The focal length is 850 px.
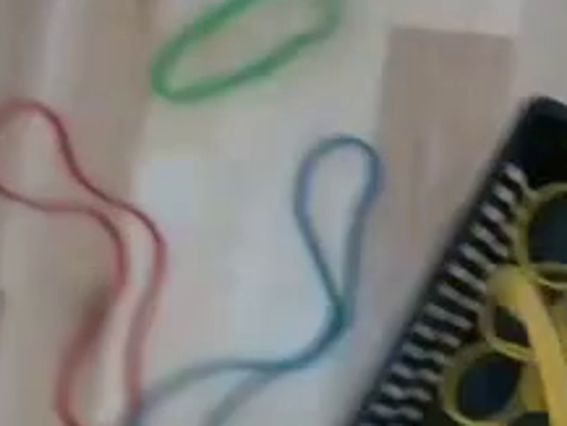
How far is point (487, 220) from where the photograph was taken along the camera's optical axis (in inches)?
9.67

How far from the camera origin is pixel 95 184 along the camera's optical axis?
0.343 metres

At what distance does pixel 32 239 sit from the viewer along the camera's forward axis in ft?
1.143

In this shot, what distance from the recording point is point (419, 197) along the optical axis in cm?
30.1

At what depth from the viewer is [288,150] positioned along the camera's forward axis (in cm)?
32.0

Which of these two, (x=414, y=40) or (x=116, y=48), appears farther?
(x=116, y=48)

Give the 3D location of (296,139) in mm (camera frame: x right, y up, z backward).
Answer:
(6, 26, -319)

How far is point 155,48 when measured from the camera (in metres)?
0.344

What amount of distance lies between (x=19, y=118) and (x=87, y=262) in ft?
0.205

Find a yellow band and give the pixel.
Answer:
(557, 414)

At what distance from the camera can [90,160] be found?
34.6 centimetres

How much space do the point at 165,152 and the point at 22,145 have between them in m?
0.058

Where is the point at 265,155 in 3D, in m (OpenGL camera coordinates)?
(-0.005, 0.020, -0.323)

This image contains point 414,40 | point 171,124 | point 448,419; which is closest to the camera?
point 448,419

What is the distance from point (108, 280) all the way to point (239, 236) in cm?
5.2

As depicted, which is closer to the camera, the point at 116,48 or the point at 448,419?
the point at 448,419

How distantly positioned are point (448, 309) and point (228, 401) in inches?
3.87

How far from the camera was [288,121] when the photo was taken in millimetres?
322
